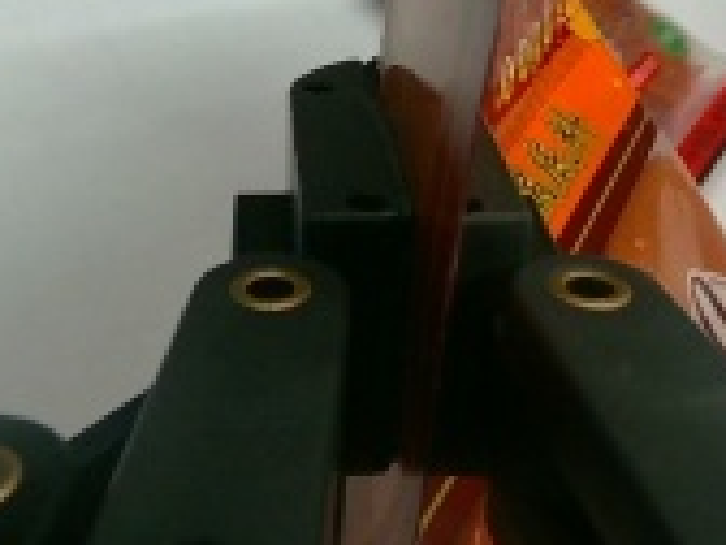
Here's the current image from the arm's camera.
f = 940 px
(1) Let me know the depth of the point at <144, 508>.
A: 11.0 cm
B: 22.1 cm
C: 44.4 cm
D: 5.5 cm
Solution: D: 5.5 cm
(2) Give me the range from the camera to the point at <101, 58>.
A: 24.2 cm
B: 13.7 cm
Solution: A: 24.2 cm
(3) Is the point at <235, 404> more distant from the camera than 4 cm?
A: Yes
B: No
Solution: A: Yes
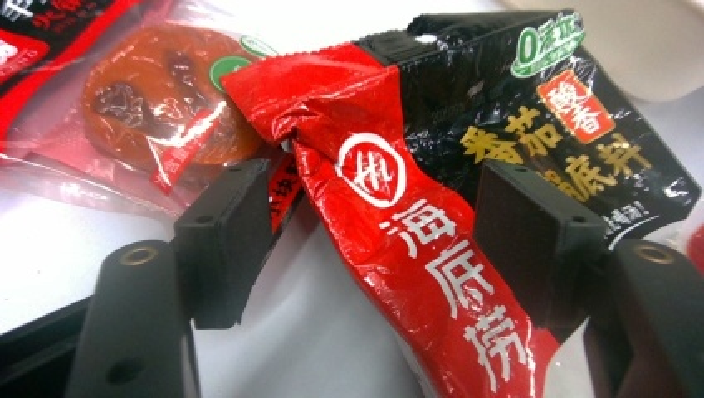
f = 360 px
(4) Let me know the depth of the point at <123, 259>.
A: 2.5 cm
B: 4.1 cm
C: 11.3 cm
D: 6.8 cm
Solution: D: 6.8 cm
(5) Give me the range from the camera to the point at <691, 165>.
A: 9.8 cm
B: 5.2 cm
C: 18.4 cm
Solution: C: 18.4 cm
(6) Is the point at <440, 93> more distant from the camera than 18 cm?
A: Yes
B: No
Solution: B: No
